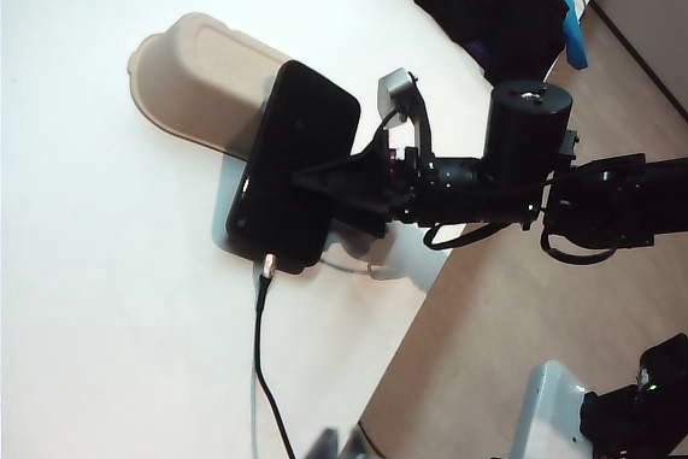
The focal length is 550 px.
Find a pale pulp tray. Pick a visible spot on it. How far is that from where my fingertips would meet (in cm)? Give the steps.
Where the fingertips would meet: at (342, 450), depth ≈ 9.5 cm
Pale pulp tray: at (194, 78), depth ≈ 41.9 cm
Forward = object depth - fingertip depth = 41.9 - 9.5 = 32.4 cm
Right of the fingertips ≈ -14.4 cm
Down from the fingertips ≈ -15.5 cm
Distance = √(forward² + right² + down²) = √(32.4² + (-14.4)² + (-15.5)²) = 38.7 cm
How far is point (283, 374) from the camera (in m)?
0.402
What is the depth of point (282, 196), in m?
0.433
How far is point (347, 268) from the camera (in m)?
0.492
